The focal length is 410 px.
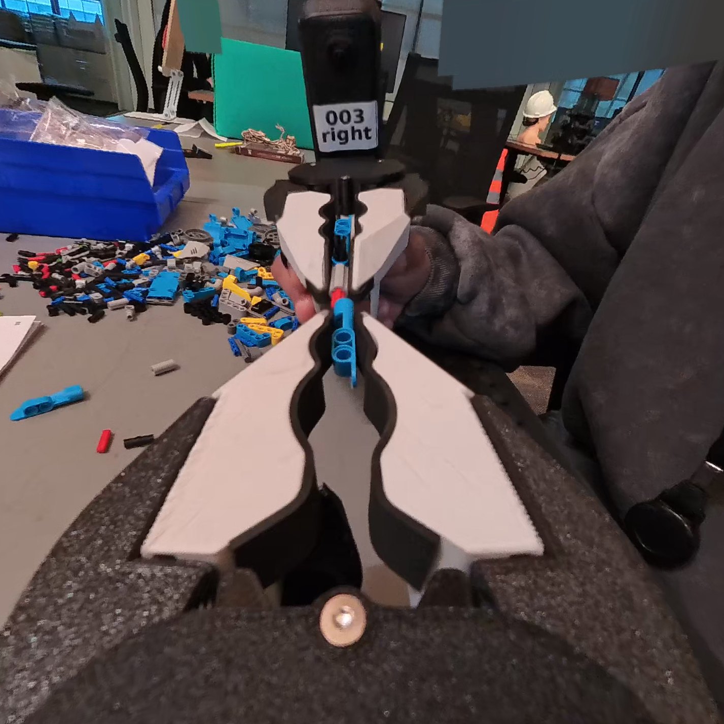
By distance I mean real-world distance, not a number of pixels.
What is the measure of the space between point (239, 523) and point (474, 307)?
11.62 inches

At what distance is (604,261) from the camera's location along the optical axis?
13.74 inches

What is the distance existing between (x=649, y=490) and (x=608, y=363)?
8.0cm

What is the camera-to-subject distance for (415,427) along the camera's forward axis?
87 mm

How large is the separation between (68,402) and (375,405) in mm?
242

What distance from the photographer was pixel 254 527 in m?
0.07

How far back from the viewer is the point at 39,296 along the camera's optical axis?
0.35 metres

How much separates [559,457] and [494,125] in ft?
4.17

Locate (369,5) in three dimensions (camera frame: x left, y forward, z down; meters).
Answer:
(-0.004, 0.207, -0.183)

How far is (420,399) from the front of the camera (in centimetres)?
9.5

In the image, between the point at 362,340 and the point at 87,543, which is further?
the point at 362,340

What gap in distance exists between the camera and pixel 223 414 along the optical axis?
89mm

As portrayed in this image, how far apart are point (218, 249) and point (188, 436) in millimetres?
445

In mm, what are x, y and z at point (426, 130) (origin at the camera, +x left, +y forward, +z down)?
(-212, 1354, -769)

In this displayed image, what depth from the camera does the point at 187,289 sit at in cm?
39.2

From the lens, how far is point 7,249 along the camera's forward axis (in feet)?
1.38

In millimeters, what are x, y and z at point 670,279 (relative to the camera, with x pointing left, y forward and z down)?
(-178, 241, -48)

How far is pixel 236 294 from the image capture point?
39.9 centimetres

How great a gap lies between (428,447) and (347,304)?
7.4cm

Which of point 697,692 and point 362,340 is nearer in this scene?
point 697,692
